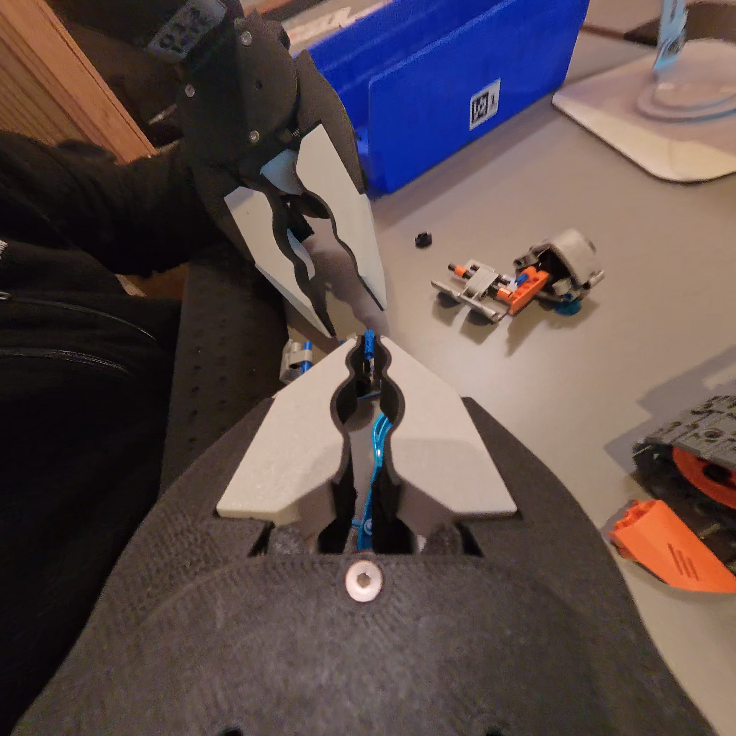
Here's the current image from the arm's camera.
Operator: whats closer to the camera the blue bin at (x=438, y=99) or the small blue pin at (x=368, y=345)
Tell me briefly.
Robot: I'd say the small blue pin.
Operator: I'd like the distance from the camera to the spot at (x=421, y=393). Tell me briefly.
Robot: That's 9.6 centimeters.
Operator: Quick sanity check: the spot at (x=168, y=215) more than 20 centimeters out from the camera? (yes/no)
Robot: Yes
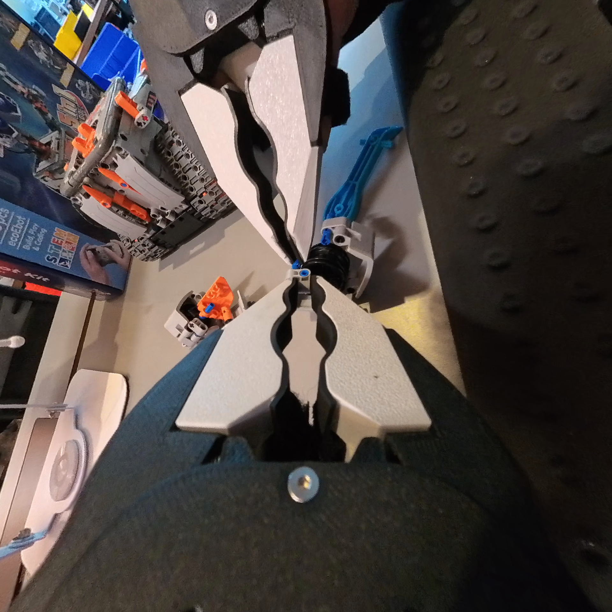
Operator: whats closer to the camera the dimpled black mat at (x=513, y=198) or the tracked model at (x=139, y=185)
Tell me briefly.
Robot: I'd say the dimpled black mat.
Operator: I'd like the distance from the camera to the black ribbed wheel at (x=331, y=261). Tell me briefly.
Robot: That's 14.8 centimeters.
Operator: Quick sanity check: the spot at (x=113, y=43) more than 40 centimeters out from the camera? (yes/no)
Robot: Yes
